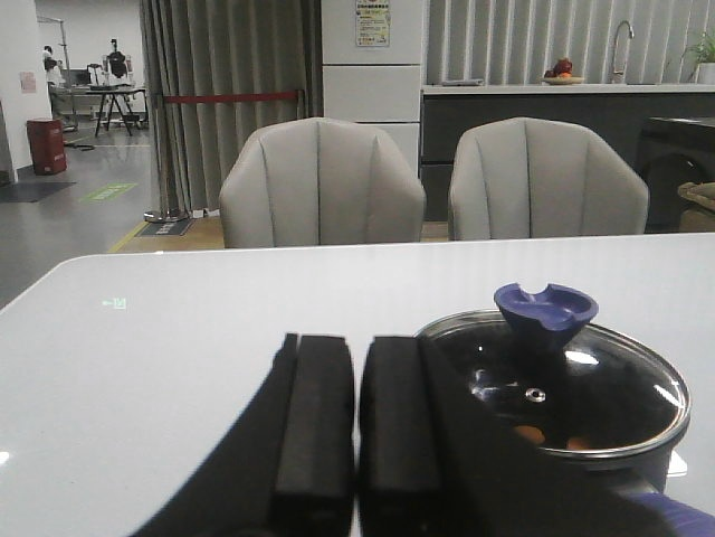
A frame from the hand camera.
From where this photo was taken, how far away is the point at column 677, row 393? ~33.1 centimeters
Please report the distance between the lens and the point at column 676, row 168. ~211.3 centimeters
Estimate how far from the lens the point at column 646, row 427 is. ~29.7 centimeters
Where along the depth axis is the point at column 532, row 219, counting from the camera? ~141.2 centimeters
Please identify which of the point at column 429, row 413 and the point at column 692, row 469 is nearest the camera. The point at column 429, row 413
